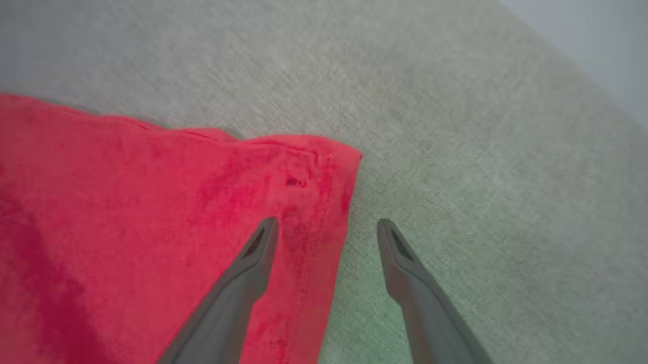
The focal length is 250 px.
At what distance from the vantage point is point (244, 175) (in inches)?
5.39

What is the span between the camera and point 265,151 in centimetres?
13.8

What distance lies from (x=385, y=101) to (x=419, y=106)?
0.024 metres

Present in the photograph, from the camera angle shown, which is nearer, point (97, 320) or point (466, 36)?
point (97, 320)

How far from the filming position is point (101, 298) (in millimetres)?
125

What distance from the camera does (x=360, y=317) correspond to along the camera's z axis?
0.451 feet

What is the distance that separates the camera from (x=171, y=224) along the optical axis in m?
0.132

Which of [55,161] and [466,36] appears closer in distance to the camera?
[55,161]

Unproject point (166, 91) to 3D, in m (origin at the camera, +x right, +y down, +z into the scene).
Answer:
(-0.097, -0.056, 0.152)

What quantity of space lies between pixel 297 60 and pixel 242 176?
86mm

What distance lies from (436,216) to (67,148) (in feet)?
0.712

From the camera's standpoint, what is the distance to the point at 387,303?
0.139 meters

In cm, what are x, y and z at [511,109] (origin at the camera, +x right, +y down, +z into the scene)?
(13.5, -5.1, 17.2)

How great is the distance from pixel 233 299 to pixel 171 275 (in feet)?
0.282

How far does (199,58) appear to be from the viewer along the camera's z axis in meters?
0.158

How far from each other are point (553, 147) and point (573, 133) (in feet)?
0.082

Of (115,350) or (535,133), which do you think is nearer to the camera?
(115,350)

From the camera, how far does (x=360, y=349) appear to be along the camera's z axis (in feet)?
0.443

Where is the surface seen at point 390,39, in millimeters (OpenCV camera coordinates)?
(48, -101, 174)

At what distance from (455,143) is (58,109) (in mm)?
245

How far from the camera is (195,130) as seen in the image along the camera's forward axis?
0.144 meters
